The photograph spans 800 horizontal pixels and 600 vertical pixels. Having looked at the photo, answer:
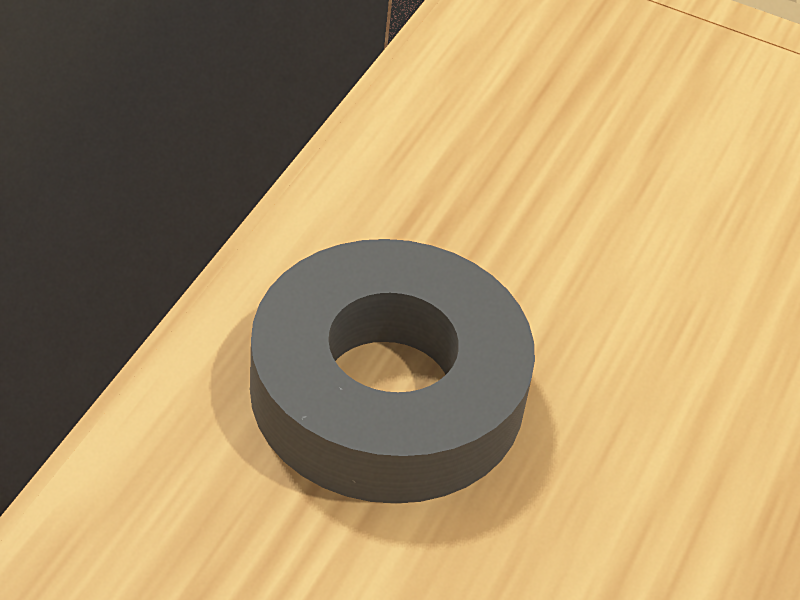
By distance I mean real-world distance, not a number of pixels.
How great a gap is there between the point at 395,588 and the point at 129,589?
6.0 centimetres

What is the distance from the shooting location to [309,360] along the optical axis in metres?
0.389

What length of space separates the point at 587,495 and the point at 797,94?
0.573 feet

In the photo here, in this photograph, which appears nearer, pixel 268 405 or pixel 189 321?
pixel 268 405

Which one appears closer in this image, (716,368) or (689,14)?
(716,368)

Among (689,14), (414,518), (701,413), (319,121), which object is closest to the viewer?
(414,518)

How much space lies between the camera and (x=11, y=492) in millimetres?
1010

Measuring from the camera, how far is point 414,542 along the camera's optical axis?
0.380m

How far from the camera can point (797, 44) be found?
0.519 m

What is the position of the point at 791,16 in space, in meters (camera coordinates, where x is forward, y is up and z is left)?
(1.062, 0.186, -0.257)

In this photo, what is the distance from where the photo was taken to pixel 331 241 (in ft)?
1.454

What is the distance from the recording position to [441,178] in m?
0.464

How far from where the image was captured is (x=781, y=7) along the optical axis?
3.501ft

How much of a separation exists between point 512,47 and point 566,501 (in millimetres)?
172

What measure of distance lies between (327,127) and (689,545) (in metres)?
0.167

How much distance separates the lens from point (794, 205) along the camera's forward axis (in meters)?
0.469

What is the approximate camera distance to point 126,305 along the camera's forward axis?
109.3cm

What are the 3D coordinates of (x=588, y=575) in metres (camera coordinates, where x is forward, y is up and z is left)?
(0.378, -0.064, -0.044)

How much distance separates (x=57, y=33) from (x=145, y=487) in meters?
0.524

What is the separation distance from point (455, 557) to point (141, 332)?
0.786 meters

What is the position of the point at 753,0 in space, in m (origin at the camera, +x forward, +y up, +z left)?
(1.070, 0.198, -0.234)

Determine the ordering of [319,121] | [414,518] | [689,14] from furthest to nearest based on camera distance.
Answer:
[319,121] > [689,14] > [414,518]
